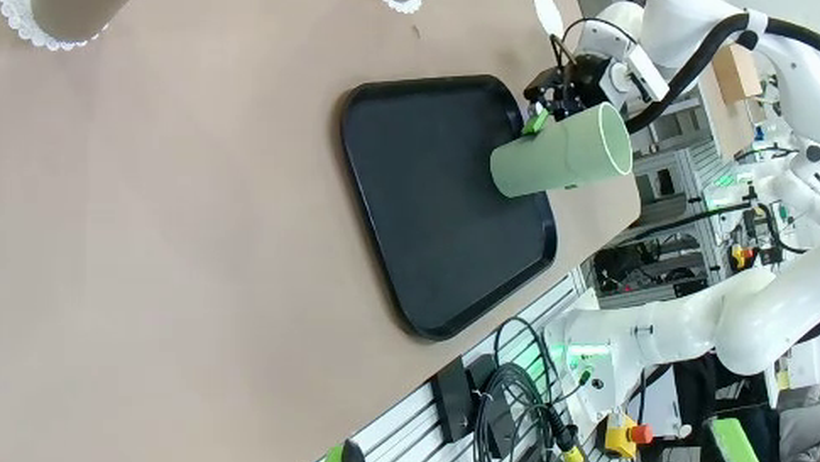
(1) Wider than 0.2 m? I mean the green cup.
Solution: no
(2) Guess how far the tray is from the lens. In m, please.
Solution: It's roughly 0.67 m from the lens.
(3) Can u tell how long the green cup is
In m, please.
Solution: Maybe 0.17 m.
